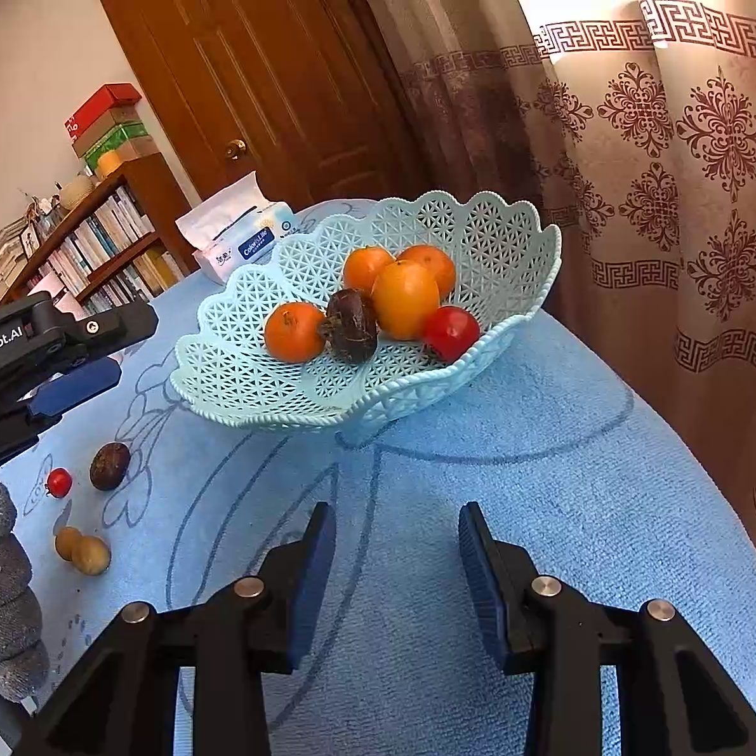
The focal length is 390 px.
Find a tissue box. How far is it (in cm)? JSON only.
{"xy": [244, 242], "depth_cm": 41.2}
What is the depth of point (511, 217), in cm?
19.9
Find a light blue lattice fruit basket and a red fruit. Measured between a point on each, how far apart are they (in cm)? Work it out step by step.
Light blue lattice fruit basket: pixel (226, 376), depth ≈ 20.7 cm
Red fruit: pixel (452, 331), depth ≈ 18.1 cm
Offset in the image plane ≈ 12.4 cm
Depth offset = 20.7 - 18.1 = 2.6 cm
Total distance = √(offset in the image plane² + depth offset²) = √(12.4² + 2.6²) = 12.7 cm
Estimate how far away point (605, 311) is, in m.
0.592
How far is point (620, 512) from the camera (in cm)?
11.1
